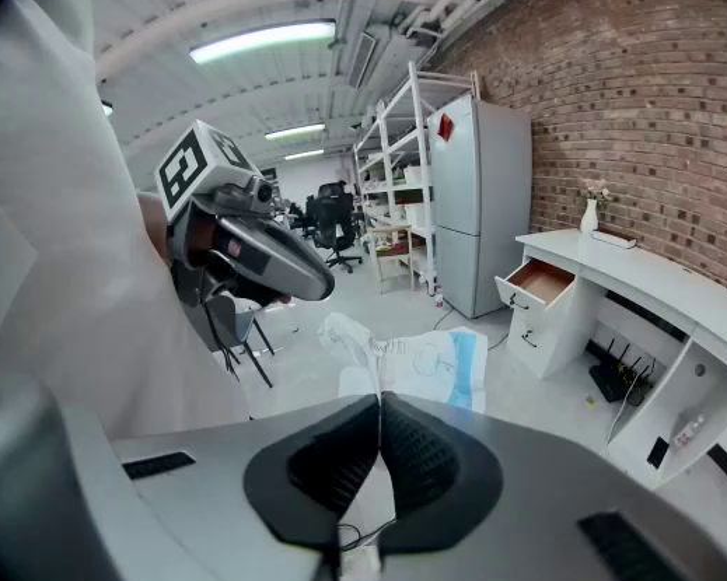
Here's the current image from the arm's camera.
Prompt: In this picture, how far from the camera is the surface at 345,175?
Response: ~5.92 meters

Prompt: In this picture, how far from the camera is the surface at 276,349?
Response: ~1.82 meters

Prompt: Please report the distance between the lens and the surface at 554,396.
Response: ~0.92 meters

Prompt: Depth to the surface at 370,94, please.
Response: ~3.68 meters

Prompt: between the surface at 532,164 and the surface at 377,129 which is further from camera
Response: The surface at 377,129

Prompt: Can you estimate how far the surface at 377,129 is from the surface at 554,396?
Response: ~3.84 meters

